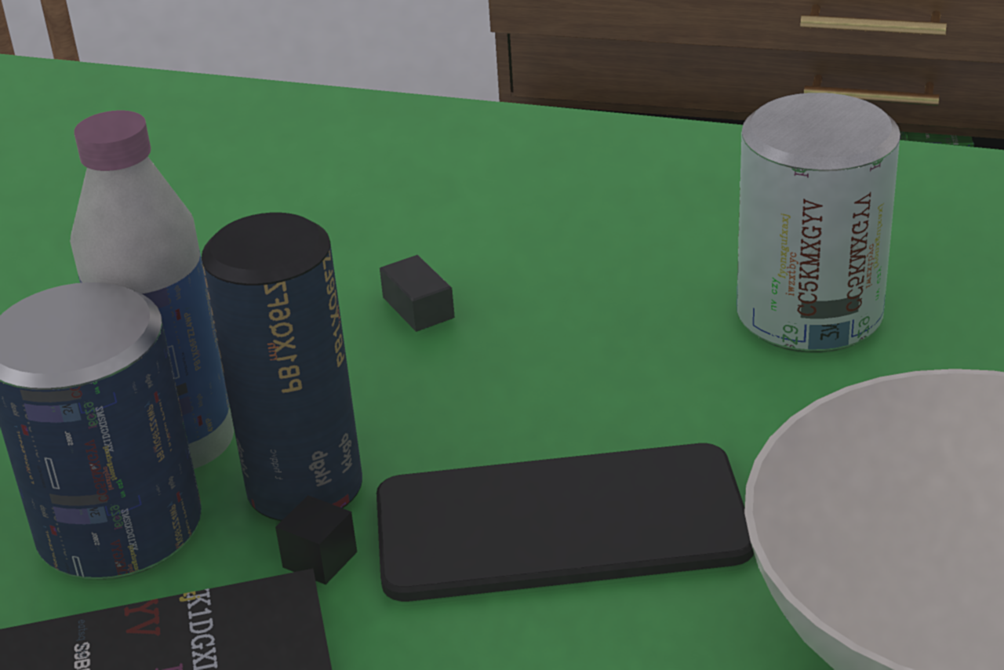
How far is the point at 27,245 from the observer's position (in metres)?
0.939

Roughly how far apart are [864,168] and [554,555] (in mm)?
231

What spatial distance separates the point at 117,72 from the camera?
112.6 cm

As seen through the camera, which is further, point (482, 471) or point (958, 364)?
point (958, 364)

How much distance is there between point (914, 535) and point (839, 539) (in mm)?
36

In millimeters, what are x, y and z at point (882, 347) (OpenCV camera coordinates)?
(189, 6, 809)

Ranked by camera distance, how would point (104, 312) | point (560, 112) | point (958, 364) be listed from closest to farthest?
point (104, 312) < point (958, 364) < point (560, 112)

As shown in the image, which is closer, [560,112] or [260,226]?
[260,226]

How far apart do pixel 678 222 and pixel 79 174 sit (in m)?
0.373

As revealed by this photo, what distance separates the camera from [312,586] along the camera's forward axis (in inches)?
26.62

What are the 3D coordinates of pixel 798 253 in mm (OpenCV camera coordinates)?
(141, -39, 773)

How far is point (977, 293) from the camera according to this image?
84.3cm

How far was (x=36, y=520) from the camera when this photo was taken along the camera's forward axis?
0.690 meters

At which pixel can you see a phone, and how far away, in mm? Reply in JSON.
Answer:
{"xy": [559, 522], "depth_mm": 703}

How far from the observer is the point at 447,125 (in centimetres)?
103.2

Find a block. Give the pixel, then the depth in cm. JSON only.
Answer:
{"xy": [317, 538], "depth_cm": 68.1}

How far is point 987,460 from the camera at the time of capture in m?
0.688

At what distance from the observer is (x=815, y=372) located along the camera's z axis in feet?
2.609

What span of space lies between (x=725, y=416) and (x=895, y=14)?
81.2cm
